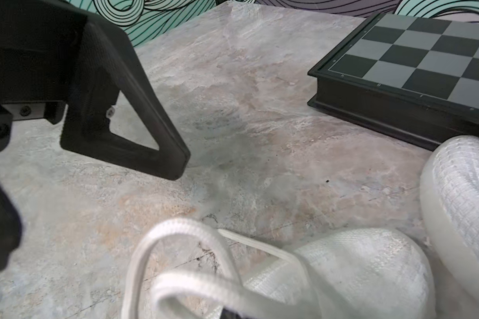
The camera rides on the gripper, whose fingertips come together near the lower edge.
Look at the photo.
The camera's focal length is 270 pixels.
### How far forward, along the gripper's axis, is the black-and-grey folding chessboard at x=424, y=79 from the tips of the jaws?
18.2 cm along the approach axis.

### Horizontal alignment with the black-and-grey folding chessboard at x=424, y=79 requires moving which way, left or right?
Easy: right.

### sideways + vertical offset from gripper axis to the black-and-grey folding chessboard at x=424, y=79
It's 16.4 cm to the right and 4.7 cm up.

